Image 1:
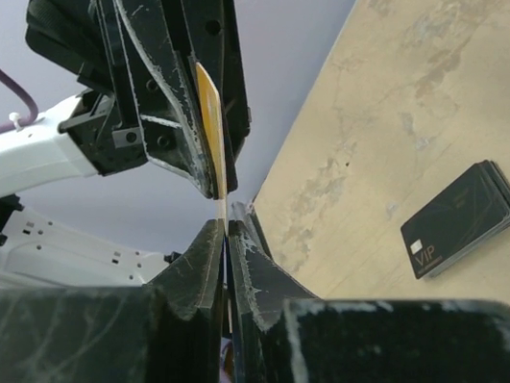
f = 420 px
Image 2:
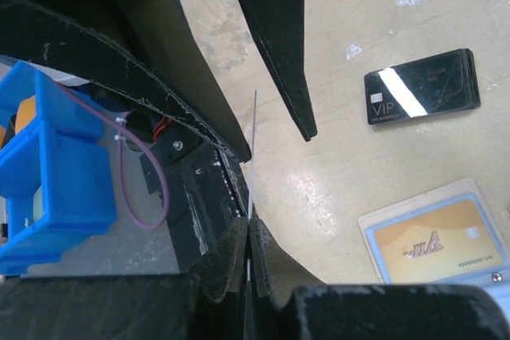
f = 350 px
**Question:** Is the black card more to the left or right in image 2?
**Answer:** right

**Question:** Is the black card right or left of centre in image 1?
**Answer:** right

